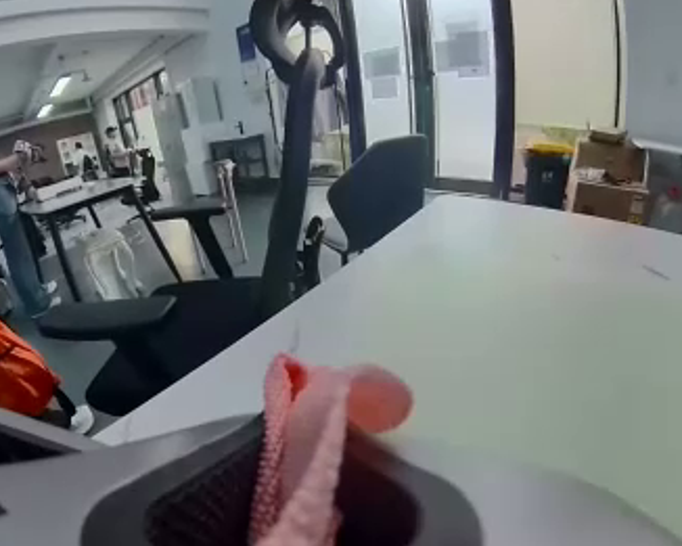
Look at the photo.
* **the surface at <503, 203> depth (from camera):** 52.3 centimeters
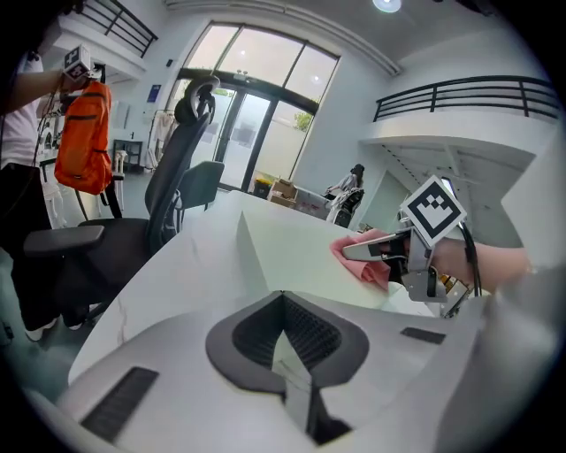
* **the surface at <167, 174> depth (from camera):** 28.5 centimeters
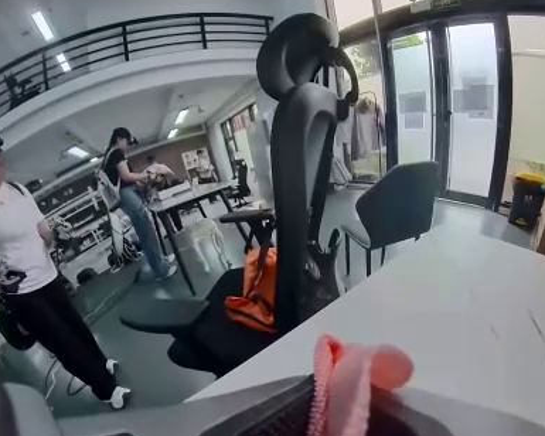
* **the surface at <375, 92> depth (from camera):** 291.0 centimeters
